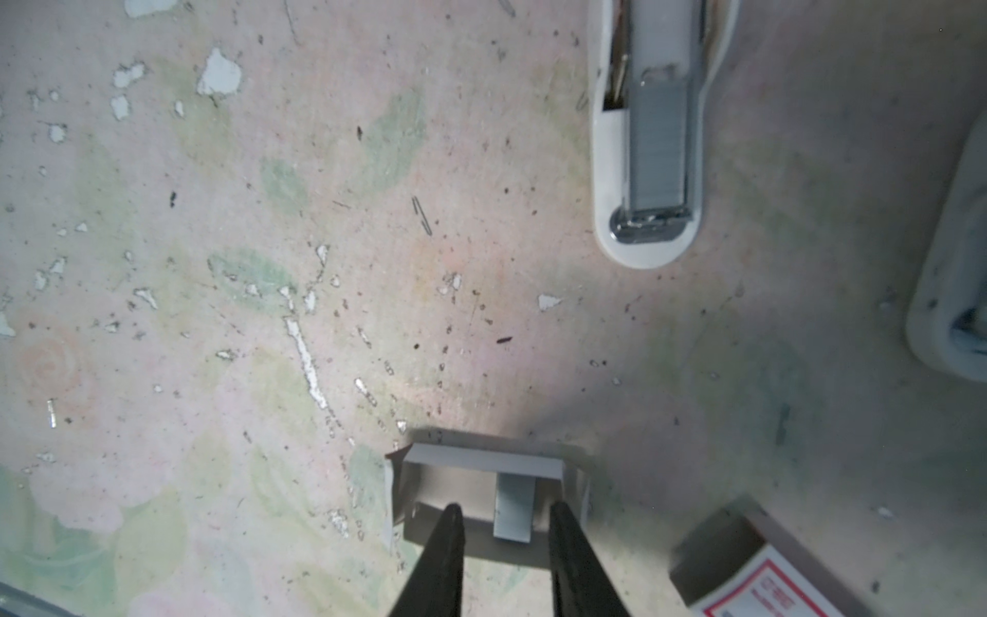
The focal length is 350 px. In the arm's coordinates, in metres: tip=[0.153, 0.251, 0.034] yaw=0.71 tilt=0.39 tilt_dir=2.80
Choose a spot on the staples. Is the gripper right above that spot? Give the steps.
Staples: at (514, 508)
Spot straight below the gripper: (508, 486)
Error right in the picture ≈ 0.002 m
Error up in the picture ≈ -0.007 m
Picture right, in the arm's axes = (cos(yaw), sin(yaw)) = (cos(0.71), sin(0.71)) = (0.758, 0.652)
Picture up, in the arm's axes = (-sin(yaw), cos(yaw)) = (-0.652, 0.758)
Move = error right × picture right + error up × picture up = 0.002 × (0.758, 0.652) + (-0.007) × (-0.652, 0.758) = (0.006, -0.004) m
Target = tip + move = (0.153, 0.251) + (0.006, -0.004) = (0.159, 0.247) m
Distance to move = √(0.006² + (-0.004)²) = 0.007 m
Lined up (within 0.02 m)? 0.007 < 0.02, so yes
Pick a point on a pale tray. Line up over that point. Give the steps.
Pale tray: at (481, 460)
Spot straight below the gripper: (508, 486)
Error right in the picture ≈ -0.010 m
Error up in the picture ≈ 0.006 m
Picture right, in the arm's axes = (cos(yaw), sin(yaw)) = (cos(0.71), sin(0.71)) = (0.758, 0.652)
Picture up, in the arm's axes = (-sin(yaw), cos(yaw)) = (-0.652, 0.758)
Move = error right × picture right + error up × picture up = -0.010 × (0.758, 0.652) + 0.006 × (-0.652, 0.758) = (-0.011, -0.002) m
Target = tip + move = (0.153, 0.251) + (-0.011, -0.002) = (0.142, 0.249) m
Distance to move = √((-0.011)² + (-0.002)²) = 0.011 m
Already lined up (within 0.02 m)? 0.011 < 0.02, so yes
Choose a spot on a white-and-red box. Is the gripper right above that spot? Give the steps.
White-and-red box: at (759, 582)
Spot straight below the gripper: (508, 486)
Error right in the picture ≈ 0.071 m
Error up in the picture ≈ -0.017 m
Picture right, in the arm's axes = (cos(yaw), sin(yaw)) = (cos(0.71), sin(0.71)) = (0.758, 0.652)
Picture up, in the arm's axes = (-sin(yaw), cos(yaw)) = (-0.652, 0.758)
Move = error right × picture right + error up × picture up = 0.071 × (0.758, 0.652) + (-0.017) × (-0.652, 0.758) = (0.065, 0.033) m
Target = tip + move = (0.153, 0.251) + (0.065, 0.033) = (0.218, 0.284) m
Distance to move = √(0.065² + 0.033²) = 0.073 m
Lined up (within 0.02 m)? 0.073 ≥ 0.02, so no
